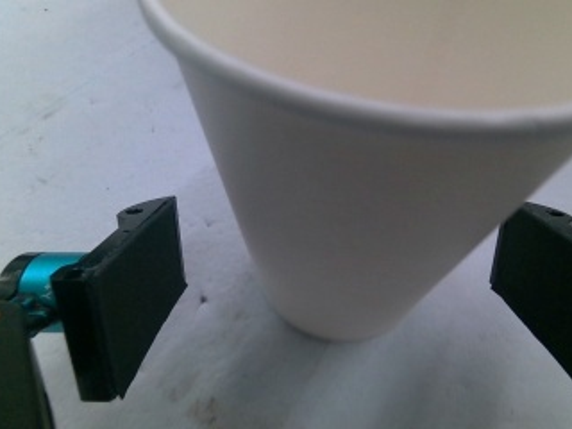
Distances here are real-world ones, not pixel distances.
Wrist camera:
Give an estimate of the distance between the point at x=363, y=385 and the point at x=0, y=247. roughly 12.7 centimetres
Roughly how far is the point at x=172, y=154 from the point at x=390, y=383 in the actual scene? roughly 11.7 centimetres
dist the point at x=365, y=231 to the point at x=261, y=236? roughly 2.5 centimetres
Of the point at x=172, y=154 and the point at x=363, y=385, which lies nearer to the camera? the point at x=363, y=385
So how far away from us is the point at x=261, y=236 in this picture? roughly 7.6 centimetres
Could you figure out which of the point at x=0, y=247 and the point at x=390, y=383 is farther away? the point at x=0, y=247
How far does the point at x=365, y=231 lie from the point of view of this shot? roughly 5.8 centimetres
